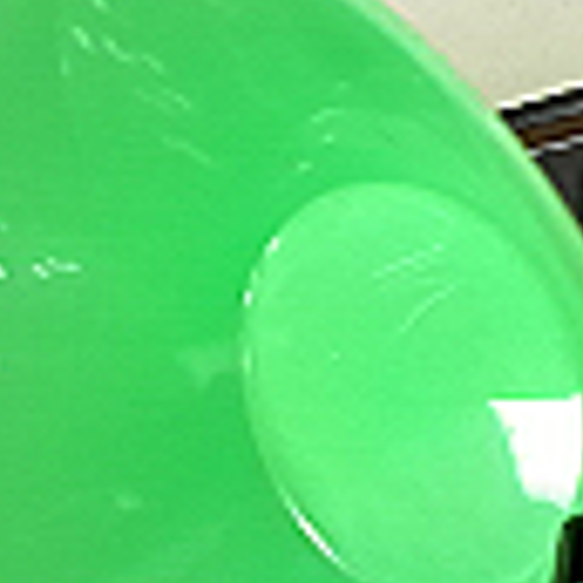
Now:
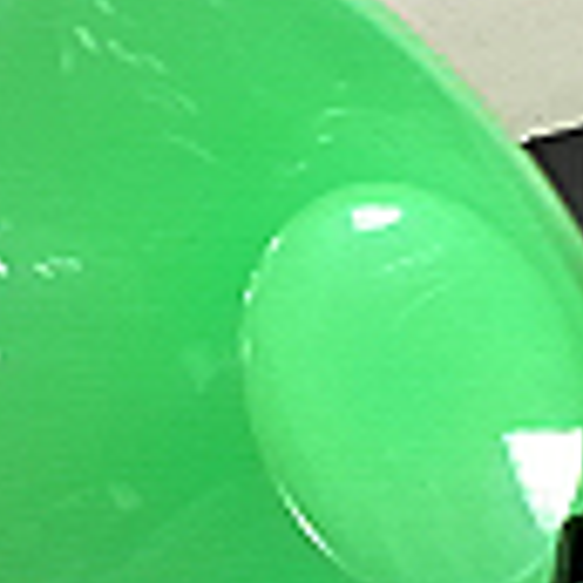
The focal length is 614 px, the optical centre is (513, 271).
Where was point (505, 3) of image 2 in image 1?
out of view
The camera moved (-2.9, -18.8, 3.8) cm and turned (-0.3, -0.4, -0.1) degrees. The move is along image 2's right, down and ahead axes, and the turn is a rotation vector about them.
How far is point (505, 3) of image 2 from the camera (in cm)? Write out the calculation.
In image 1: out of view, so can't triangulate
Depth ≈ 95.4 cm
